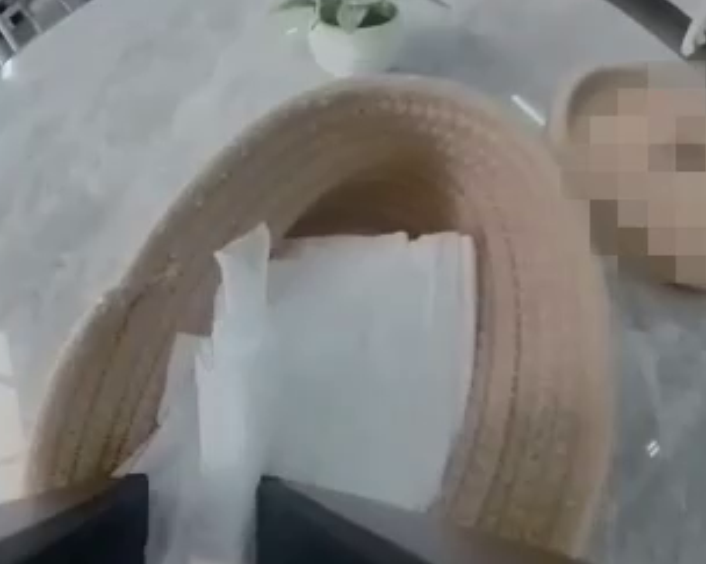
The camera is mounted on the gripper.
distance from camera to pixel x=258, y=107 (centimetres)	25.0
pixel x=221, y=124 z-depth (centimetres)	24.0
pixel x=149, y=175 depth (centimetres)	20.9
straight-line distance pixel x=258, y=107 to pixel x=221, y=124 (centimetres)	3.2
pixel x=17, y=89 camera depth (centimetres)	24.3
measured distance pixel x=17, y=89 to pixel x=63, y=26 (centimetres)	12.8
